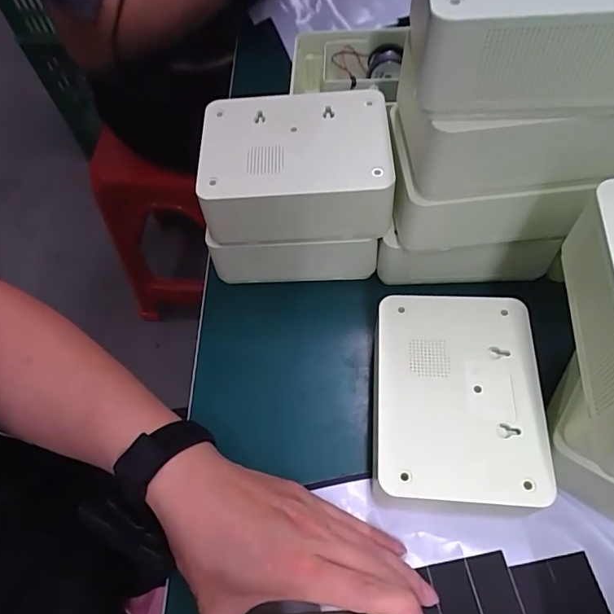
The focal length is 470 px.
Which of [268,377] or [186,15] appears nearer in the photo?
[268,377]

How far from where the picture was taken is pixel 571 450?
0.281 metres

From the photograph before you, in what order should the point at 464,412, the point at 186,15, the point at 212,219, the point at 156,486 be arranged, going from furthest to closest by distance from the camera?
1. the point at 186,15
2. the point at 212,219
3. the point at 464,412
4. the point at 156,486

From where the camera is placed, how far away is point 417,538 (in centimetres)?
31.4

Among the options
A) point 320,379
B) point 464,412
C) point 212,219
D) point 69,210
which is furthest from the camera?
point 69,210

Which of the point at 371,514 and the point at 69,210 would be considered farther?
the point at 69,210

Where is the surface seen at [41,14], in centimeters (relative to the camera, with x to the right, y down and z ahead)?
(-61.9, -68.4, 110.3)

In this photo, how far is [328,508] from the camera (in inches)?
12.11

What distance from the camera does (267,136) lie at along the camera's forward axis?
358 mm

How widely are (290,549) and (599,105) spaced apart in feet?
0.951

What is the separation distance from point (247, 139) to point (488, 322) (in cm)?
21.8

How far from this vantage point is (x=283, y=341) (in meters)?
0.405

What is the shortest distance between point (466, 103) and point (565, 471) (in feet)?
0.747

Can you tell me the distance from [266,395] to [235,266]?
11.1 cm

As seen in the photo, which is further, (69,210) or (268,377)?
(69,210)

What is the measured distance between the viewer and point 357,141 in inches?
14.79

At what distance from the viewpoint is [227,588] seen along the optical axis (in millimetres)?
261

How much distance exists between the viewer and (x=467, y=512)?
316 millimetres

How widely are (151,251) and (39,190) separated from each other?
1.238 feet

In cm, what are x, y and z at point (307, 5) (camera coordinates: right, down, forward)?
(0.0, -39.9, 63.0)

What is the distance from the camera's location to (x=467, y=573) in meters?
0.301

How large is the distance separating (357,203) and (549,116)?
124 mm

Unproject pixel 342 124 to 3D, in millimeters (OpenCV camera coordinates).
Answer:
(27, -140, 364)
